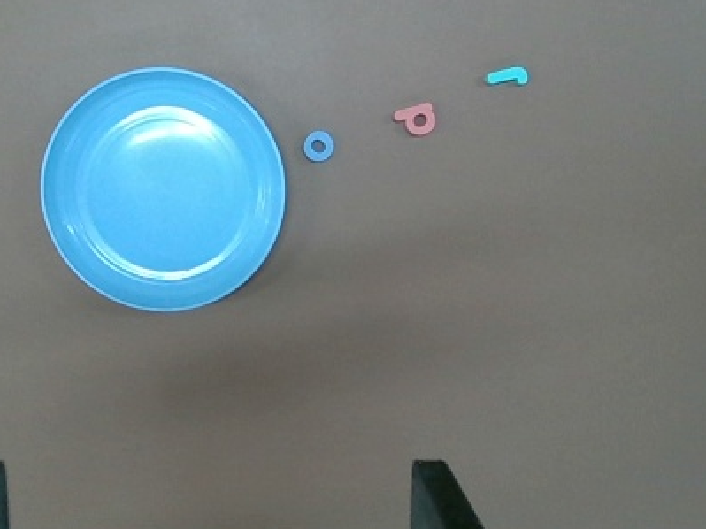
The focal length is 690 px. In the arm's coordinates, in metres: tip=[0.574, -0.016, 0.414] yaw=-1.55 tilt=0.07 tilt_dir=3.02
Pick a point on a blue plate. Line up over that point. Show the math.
Blue plate: at (161, 172)
Where the gripper would land: (247, 215)
Gap right in the image ≈ -0.071 m
Gap up in the image ≈ 0.036 m
Image right, in the arm's axes = (cos(yaw), sin(yaw)) = (cos(-1.55), sin(-1.55)) = (0.021, -1.000)
Image up, in the arm's axes = (-sin(yaw), cos(yaw)) = (1.000, 0.021)
Move = gap right * image right + gap up * image up = -0.071 * (0.021, -1.000) + 0.036 * (1.000, 0.021) = (0.035, 0.072) m
Target = tip + move = (0.574, -0.016) + (0.035, 0.072) = (0.609, 0.056) m
Distance to move = sqrt(0.035^2 + 0.072^2) = 0.080 m
Lined up before the move (within 0.02 m)? 0.080 >= 0.02, so no
